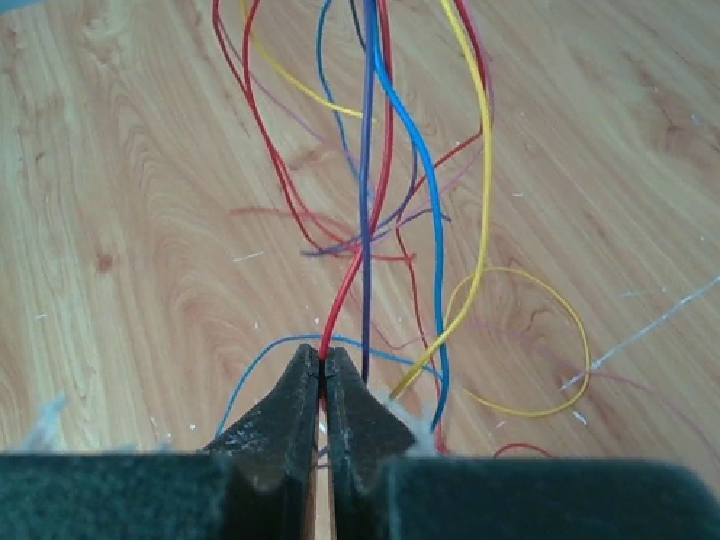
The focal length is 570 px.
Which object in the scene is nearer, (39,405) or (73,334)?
(39,405)

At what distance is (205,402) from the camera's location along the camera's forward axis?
1.128ft

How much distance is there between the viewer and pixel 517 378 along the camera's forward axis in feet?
1.147

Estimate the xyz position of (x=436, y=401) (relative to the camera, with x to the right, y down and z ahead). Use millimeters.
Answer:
(46, 80, 343)

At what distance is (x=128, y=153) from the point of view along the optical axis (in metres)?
0.451

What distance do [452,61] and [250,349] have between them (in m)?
0.306

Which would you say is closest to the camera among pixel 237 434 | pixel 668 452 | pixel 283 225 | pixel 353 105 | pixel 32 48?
pixel 237 434

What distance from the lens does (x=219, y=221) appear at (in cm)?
41.4

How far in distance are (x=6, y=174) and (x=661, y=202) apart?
50.4 cm

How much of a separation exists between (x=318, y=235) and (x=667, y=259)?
0.238 metres

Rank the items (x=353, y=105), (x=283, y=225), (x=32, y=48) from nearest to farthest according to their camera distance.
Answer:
(x=283, y=225)
(x=353, y=105)
(x=32, y=48)

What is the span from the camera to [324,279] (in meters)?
0.388

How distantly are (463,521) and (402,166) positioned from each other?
1.362 ft

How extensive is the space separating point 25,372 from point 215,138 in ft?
0.741

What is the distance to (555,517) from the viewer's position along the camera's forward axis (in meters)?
0.032

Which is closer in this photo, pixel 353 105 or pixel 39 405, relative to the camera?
pixel 39 405

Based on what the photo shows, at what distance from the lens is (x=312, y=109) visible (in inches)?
18.50

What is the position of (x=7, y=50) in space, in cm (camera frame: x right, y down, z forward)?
(-33.7, -21.1, 52.2)

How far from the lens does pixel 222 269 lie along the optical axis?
393 mm

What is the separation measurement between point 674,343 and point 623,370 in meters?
0.039

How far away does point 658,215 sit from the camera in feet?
1.343

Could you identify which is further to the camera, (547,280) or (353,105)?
(353,105)

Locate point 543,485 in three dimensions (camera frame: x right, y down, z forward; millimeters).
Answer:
(11, 13, 33)
